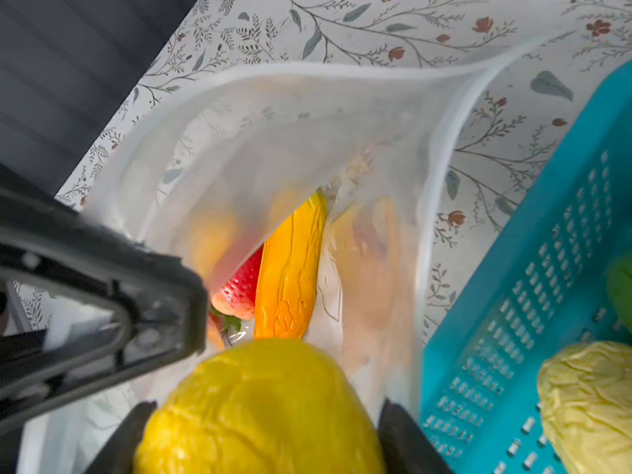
Estimate depth: point x=556, y=245.
=> Looking through the camera, point x=556, y=245 is about 220 mm away.
Could you estimate how much farther point x=437, y=258 is from the camera than point x=225, y=371?
=> How much farther point x=437, y=258 is than point x=225, y=371 from the camera: 231 mm.
Quick check: how far is point x=556, y=245 from point x=225, y=371?
=> The segment joining point x=556, y=245 and point x=225, y=371 has a length of 199 mm.
Tell me the distance from the viewpoint to point x=538, y=461.
=> Relative to the camera, point x=538, y=461 sits at a depth of 257 mm.
Would point x=613, y=139 be farther from the viewpoint than point x=490, y=140? Reply YES or NO.
=> NO
dist point x=490, y=140 to point x=613, y=139?
=> Going straight from point x=490, y=140 to point x=613, y=139 covers 119 mm.
What's the camera's distance to point x=506, y=118?
=> From the lens, point x=506, y=118 is about 322 mm away.
